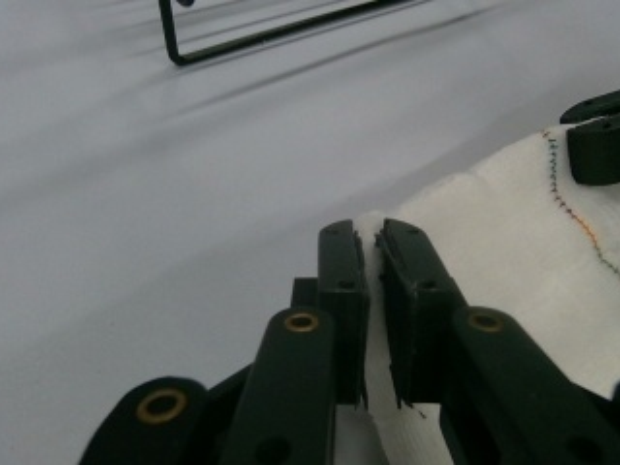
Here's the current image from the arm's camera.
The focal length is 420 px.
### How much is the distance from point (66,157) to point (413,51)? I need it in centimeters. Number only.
17.1

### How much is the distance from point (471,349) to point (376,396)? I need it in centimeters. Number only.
4.3

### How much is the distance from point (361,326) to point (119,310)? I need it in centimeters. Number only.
8.3

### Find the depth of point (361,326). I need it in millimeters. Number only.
79

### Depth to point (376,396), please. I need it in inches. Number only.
3.8

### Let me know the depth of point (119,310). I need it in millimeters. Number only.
128

